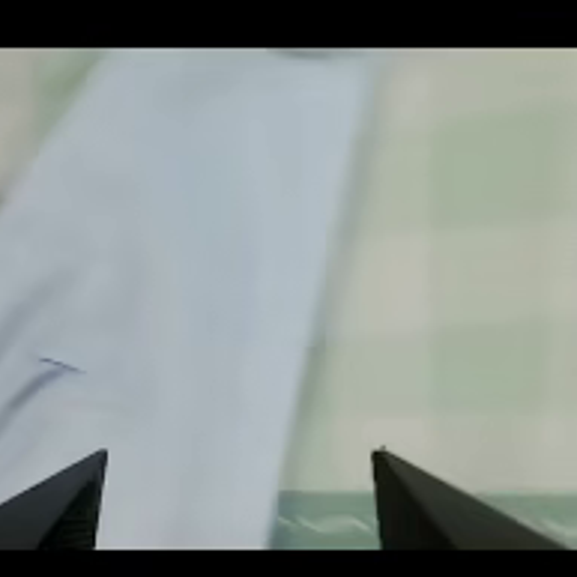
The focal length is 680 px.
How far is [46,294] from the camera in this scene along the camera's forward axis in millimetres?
331

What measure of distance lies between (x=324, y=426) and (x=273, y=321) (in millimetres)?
55

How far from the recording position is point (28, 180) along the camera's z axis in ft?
1.021

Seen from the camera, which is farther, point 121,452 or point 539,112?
point 121,452

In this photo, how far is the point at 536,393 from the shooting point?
0.283 meters

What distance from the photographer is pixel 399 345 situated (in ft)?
0.955

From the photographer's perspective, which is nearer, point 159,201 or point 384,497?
point 384,497

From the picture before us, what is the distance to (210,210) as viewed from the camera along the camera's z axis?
293mm

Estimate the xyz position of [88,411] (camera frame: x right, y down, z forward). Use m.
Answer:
(-0.105, 0.064, 0.350)

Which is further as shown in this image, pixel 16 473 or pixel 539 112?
pixel 16 473

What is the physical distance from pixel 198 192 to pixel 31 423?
171 millimetres

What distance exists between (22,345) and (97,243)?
0.258 ft

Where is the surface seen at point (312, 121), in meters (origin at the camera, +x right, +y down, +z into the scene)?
(0.009, -0.064, 0.271)

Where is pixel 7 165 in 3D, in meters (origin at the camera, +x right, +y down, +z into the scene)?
(-0.129, -0.057, 0.311)

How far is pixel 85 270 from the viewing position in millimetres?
320

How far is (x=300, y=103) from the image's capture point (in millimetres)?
271

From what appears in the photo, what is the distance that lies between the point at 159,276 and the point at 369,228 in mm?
98

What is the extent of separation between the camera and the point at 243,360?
31.4 centimetres

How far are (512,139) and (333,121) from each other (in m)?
0.065

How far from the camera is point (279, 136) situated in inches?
10.87

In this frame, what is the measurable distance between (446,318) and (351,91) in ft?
0.317
